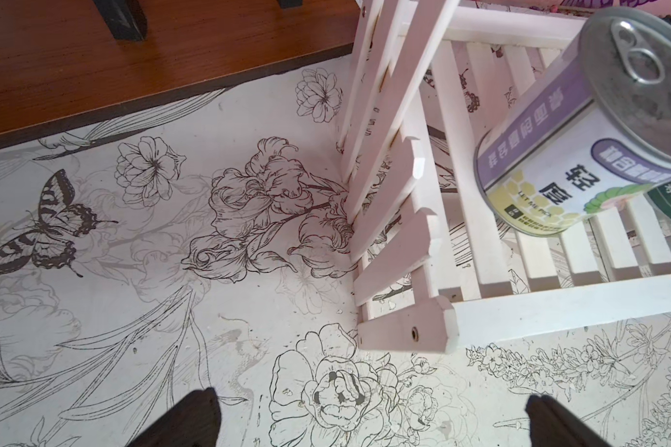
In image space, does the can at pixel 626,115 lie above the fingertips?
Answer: Yes
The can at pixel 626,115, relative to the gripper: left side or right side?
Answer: Right
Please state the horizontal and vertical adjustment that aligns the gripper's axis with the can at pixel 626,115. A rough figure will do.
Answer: Right: 10 cm / up: 7 cm
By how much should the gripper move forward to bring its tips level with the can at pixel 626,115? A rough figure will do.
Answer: 7 cm
